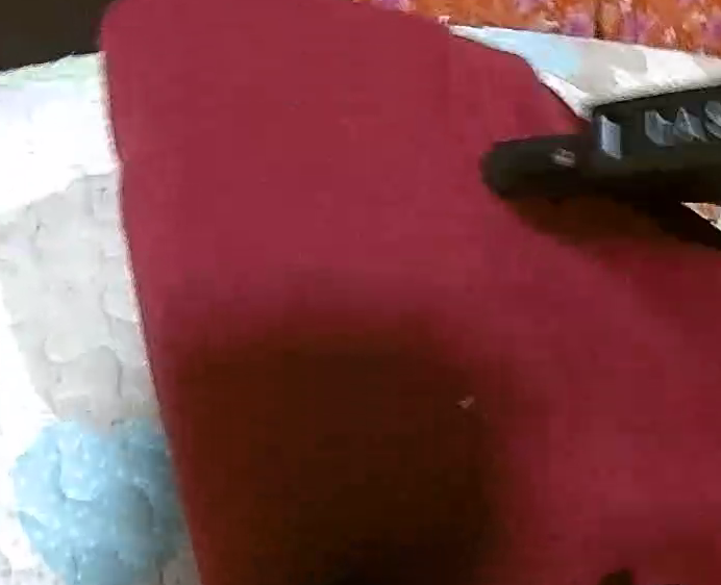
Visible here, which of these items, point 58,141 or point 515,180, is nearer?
point 515,180

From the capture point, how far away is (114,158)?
247 mm

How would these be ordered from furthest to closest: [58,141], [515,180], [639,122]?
[58,141] → [515,180] → [639,122]

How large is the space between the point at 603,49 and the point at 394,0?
0.151 meters

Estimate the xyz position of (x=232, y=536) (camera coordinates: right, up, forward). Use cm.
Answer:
(-2.7, -4.7, 12.0)

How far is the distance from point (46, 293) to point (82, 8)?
201mm

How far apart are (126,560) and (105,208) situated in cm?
13.0

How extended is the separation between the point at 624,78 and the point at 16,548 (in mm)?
417

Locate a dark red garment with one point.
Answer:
(433,310)

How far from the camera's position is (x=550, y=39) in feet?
1.337

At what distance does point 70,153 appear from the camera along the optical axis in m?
0.247

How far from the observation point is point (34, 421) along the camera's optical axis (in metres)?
0.171

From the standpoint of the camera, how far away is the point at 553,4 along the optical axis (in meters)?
0.414

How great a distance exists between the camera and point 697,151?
11.8 cm

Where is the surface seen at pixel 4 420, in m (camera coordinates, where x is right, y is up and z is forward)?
(-0.109, -0.030, 0.170)

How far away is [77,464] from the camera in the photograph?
0.165 meters

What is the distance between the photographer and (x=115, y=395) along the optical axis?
0.180m

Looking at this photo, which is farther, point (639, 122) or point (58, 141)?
point (58, 141)
